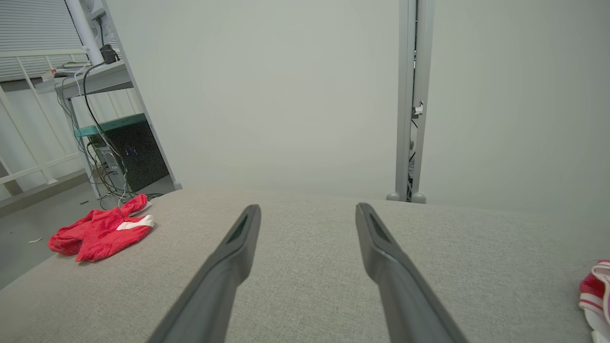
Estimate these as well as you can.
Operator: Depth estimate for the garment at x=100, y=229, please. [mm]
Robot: about 418 millimeters
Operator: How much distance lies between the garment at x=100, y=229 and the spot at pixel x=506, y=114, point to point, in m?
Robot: about 0.886 meters
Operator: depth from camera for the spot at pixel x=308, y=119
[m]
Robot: about 0.733 meters
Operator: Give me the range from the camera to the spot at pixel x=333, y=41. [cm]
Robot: about 62.9 centimeters
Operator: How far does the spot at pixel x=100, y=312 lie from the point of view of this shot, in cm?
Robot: about 27.6 centimeters
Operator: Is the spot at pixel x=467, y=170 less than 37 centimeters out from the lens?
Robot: no
